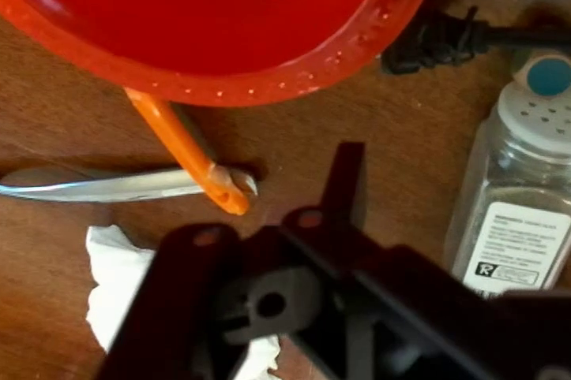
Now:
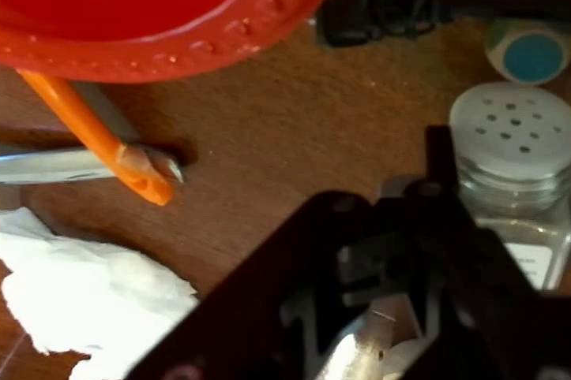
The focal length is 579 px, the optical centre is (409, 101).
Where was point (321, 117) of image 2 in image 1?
[375, 134]
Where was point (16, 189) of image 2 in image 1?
[108, 209]
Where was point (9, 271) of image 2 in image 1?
[95, 284]
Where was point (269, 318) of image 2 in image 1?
on the gripper
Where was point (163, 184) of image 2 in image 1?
[241, 196]
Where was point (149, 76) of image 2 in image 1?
[261, 99]
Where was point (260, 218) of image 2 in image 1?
hidden
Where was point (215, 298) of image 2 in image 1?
on the gripper
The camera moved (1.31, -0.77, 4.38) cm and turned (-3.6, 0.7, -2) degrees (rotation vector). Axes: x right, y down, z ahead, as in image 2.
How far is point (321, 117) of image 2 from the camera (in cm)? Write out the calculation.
Match in image 1: (375, 134)
Lens distortion: small
Without the rotation = (375, 134) rotated by (3.6, -0.7, 2) degrees = (367, 96)
Disparity in x = 367 - 321 = 46 px
Pixels from centre = 367 - 409 = -42 px
Depth = (focal length · move right - pixels from centre · move ahead) / disparity = (579 · 1.31 - (-42) · 4.38) / 46 = (758.49 - (-183.96)) / 46 = 942.45 / 46 = 20.5 cm
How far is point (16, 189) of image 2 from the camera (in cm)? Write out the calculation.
Match in image 1: (108, 209)
Lens distortion: small
Without the rotation = (108, 209) rotated by (3.6, -0.7, 2) degrees = (99, 162)
Disparity in x = 99 - 16 = 83 px
Pixels from centre = 99 - 409 = -310 px
Depth = (focal length · move right - pixels from centre · move ahead) / disparity = (579 · 1.31 - (-310) · 4.38) / 83 = (758.49 - (-1357.8)) / 83 = 2116.29 / 83 = 25.5 cm
